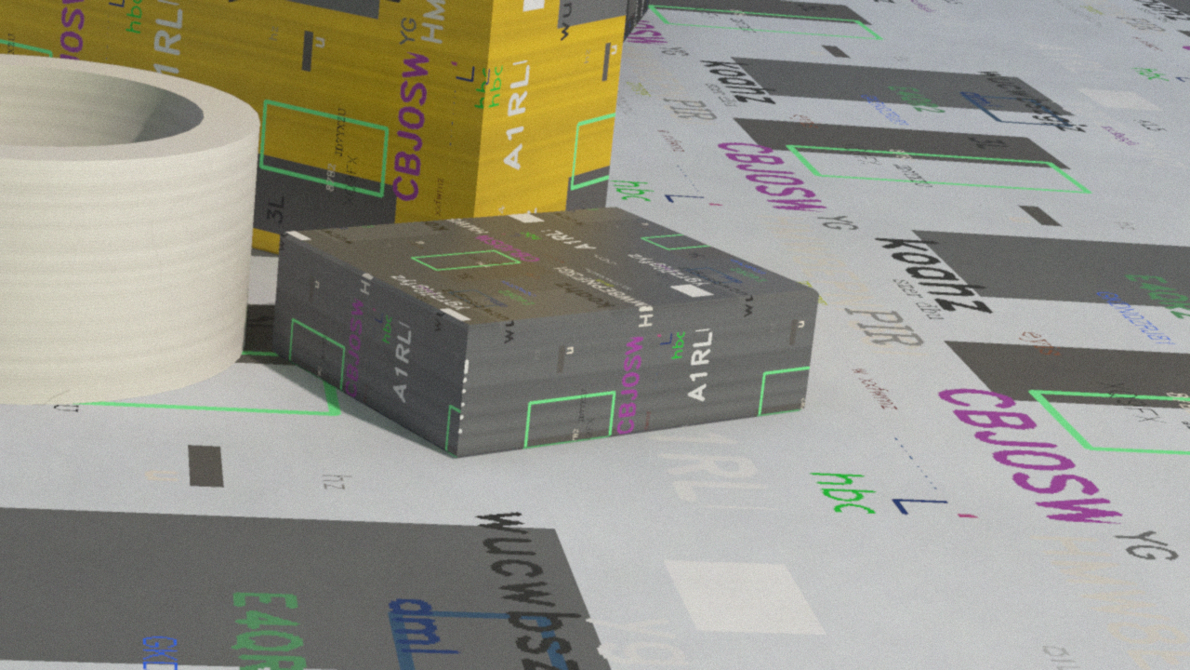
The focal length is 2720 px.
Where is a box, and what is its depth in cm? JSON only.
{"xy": [541, 327], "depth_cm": 51.9}
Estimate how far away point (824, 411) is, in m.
0.569
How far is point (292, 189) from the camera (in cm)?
63.8
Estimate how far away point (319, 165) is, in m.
0.633
